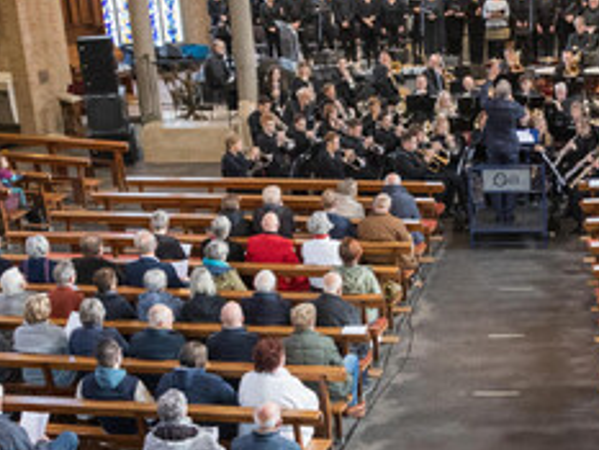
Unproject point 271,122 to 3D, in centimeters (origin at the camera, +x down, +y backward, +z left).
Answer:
(-107, -1288, 28)

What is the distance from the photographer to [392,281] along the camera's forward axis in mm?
9671

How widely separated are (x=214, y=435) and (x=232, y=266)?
3.12 meters

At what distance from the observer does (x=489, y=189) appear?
38.6 feet

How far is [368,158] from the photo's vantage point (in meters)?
12.9

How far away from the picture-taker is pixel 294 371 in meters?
7.27

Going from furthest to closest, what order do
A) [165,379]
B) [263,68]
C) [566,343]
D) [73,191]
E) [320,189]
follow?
1. [263,68]
2. [73,191]
3. [320,189]
4. [566,343]
5. [165,379]

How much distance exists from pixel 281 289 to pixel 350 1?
9.83 m

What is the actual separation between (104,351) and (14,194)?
6.30 meters

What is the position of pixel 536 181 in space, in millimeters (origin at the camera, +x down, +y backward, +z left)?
(-448, -12076, -2390)

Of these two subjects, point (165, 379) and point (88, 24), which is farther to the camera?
point (88, 24)

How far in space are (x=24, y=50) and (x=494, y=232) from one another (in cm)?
862

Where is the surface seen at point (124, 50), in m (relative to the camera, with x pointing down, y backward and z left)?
(-2.75, -19.78, 2.72)

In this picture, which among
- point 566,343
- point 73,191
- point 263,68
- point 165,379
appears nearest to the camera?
point 165,379

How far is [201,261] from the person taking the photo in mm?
9537

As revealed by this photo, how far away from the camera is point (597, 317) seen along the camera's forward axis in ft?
32.1

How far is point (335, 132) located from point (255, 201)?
1243mm

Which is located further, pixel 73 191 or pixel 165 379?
pixel 73 191

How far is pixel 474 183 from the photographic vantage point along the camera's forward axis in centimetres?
1219

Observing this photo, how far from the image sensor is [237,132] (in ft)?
52.1

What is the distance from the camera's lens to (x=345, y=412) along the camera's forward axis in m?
8.04

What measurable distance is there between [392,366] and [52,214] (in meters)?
4.29

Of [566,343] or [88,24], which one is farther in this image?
[88,24]
